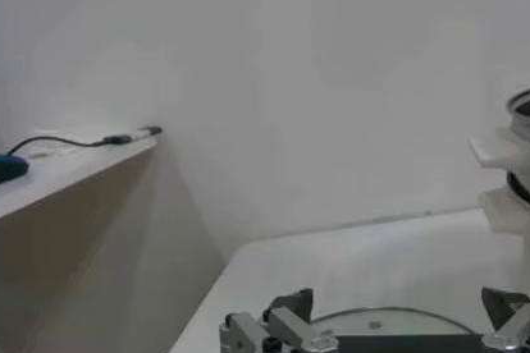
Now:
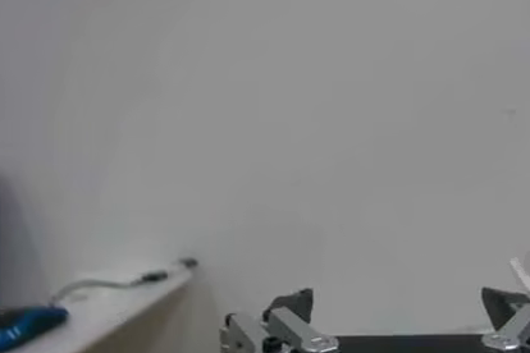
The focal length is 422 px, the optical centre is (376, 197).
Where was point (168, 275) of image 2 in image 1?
[132, 140]
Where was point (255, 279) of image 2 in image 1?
[221, 152]
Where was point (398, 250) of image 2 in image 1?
[366, 133]
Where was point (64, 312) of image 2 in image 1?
[23, 163]
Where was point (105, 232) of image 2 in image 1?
[60, 91]
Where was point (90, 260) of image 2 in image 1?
[45, 120]
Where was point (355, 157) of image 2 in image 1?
[329, 33]
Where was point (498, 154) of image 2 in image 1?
[475, 43]
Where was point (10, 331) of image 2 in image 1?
out of view
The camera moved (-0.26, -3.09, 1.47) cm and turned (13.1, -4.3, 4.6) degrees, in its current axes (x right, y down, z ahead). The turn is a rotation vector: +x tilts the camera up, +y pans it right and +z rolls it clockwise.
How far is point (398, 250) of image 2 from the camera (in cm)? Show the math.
Match in image 1: (366, 133)
Lens distortion: small
Corrected for the turn = (366, 133) rotated by (-13.1, 4.3, -4.6) degrees = (397, 230)
Shift in y = 230 - 250 = -20 px
Pixels from centre = 230 - 197 = 33 px
Depth = (focal length · move down - pixels from centre · move ahead) / shift = (422 · (-3.09) - 33 · 1.47) / (-20) = (-1303.98 - 48.51) / (-20) = -1352.49 / (-20) = 67.6 cm
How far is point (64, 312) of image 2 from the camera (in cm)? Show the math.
Match in image 1: (23, 163)
Lens distortion: too large to triangulate
Depth by eye ≈ 51.2 cm
